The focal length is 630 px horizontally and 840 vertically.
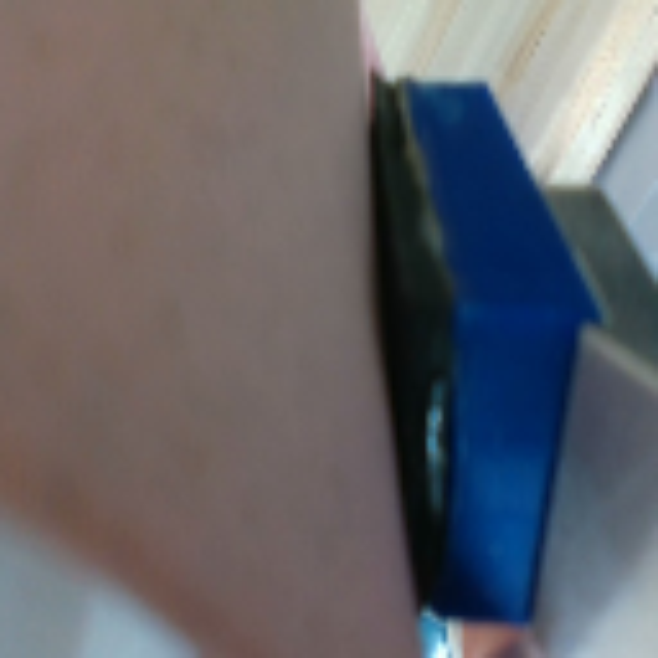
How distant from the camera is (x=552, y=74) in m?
0.674

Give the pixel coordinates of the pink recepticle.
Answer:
[182, 311]

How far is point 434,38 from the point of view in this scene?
66.5 centimetres

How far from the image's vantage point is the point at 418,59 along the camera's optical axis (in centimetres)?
67.0

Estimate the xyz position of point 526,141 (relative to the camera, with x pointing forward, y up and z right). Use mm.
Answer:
(697, 152, 215)

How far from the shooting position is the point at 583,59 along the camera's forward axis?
676mm

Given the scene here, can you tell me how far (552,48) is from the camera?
2.178 feet

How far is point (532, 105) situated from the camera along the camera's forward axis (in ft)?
2.239

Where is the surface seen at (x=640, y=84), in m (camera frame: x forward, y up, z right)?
(0.701, 0.199, 0.339)

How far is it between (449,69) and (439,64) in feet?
0.041

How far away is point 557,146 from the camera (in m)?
0.708

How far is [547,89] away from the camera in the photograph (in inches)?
26.75
